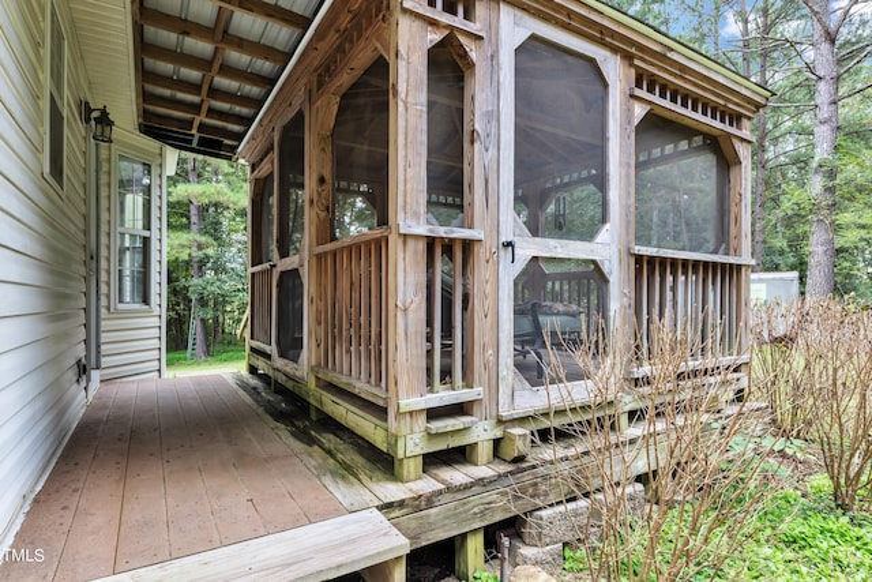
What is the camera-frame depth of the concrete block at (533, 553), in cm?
235.4
